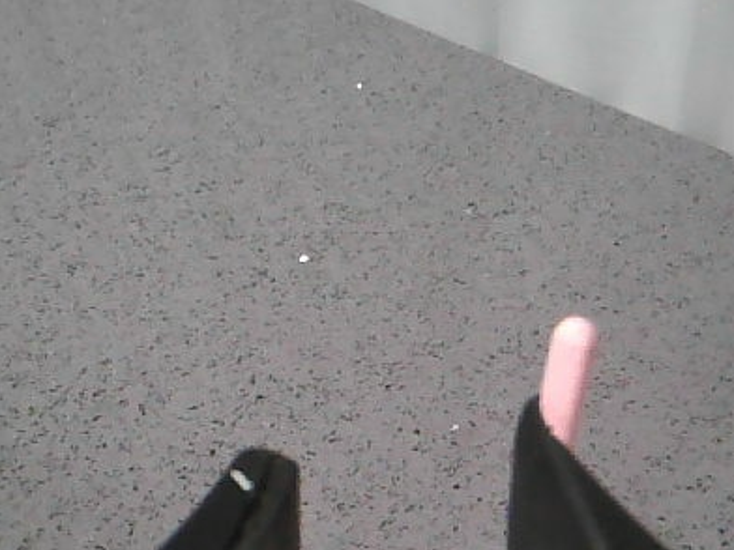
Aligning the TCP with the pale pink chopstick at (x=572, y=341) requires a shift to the right.
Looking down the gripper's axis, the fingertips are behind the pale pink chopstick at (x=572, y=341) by 0.06 m.
